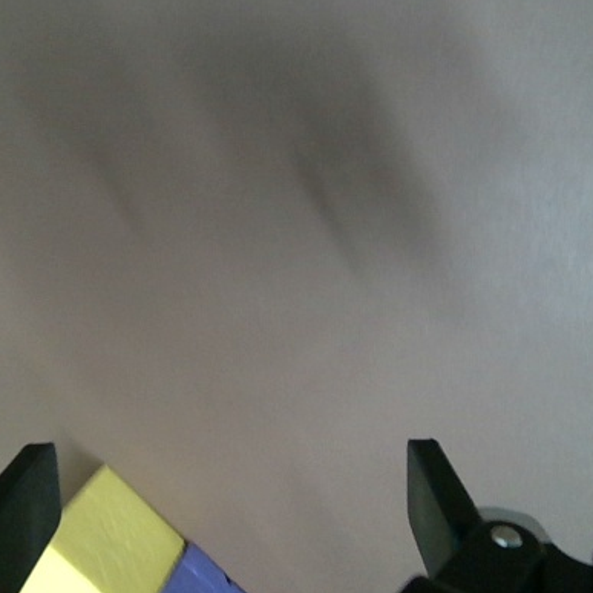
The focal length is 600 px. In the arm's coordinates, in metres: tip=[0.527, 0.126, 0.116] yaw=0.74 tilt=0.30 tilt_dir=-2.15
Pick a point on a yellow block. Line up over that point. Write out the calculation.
Yellow block: at (114, 549)
Where the gripper would land: (322, 313)
Error right in the picture ≈ -0.096 m
Error up in the picture ≈ -0.117 m
Picture right, in the arm's axes = (cos(yaw), sin(yaw)) = (cos(0.74), sin(0.74)) = (0.738, 0.674)
Picture up, in the arm's axes = (-sin(yaw), cos(yaw)) = (-0.674, 0.738)
Move = error right × picture right + error up × picture up = -0.096 × (0.738, 0.674) + (-0.117) × (-0.674, 0.738) = (0.008, -0.151) m
Goal = tip + move = (0.527, 0.126) + (0.008, -0.151) = (0.535, -0.025) m
Length of the move = √(0.008² + (-0.151)²) = 0.151 m
Lined up before moving (within 0.02 m)? 0.151 ≥ 0.02, so no
